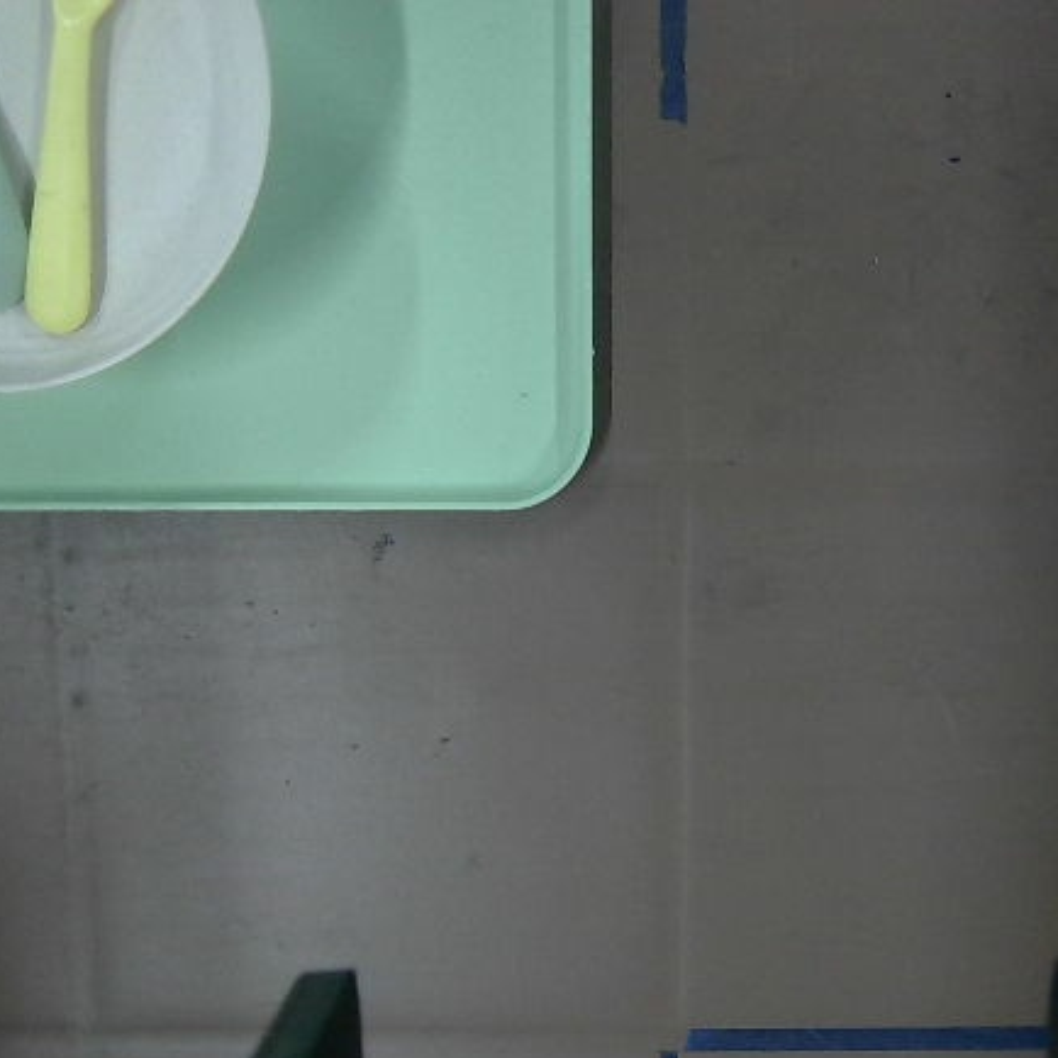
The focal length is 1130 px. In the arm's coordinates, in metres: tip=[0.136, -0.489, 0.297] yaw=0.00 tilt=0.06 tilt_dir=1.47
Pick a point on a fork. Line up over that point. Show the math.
Fork: at (59, 274)
Where the gripper would land: (647, 701)
Offset right in the picture ≈ -0.215 m
Offset up in the picture ≈ 0.170 m
Picture right, in the arm's axes = (cos(yaw), sin(yaw)) = (cos(0.00), sin(0.00)) = (1.000, 0.000)
Picture up, in the arm's axes = (-sin(yaw), cos(yaw)) = (0.000, 1.000)
Move = offset right · picture right + offset up · picture up = -0.215 · (1.000, 0.000) + 0.170 · (0.000, 1.000) = (-0.215, 0.170) m
New position = tip + move = (0.136, -0.489) + (-0.215, 0.170) = (-0.079, -0.319) m
Distance to move = √((-0.215)² + 0.170²) = 0.274 m
Lined up before moving (within 0.02 m)? 0.274 ≥ 0.02, so no
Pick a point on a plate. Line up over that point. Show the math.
Plate: at (184, 62)
Where the gripper would land: (647, 701)
Offset right in the picture ≈ -0.167 m
Offset up in the picture ≈ 0.248 m
Picture right, in the arm's axes = (cos(yaw), sin(yaw)) = (cos(0.00), sin(0.00)) = (1.000, 0.000)
Picture up, in the arm's axes = (-sin(yaw), cos(yaw)) = (0.000, 1.000)
Move = offset right · picture right + offset up · picture up = -0.167 · (1.000, 0.000) + 0.248 · (0.000, 1.000) = (-0.167, 0.248) m
New position = tip + move = (0.136, -0.489) + (-0.167, 0.248) = (-0.031, -0.241) m
Distance to move = √((-0.167)² + 0.248²) = 0.299 m
Lined up before moving (within 0.02 m)? 0.299 ≥ 0.02, so no
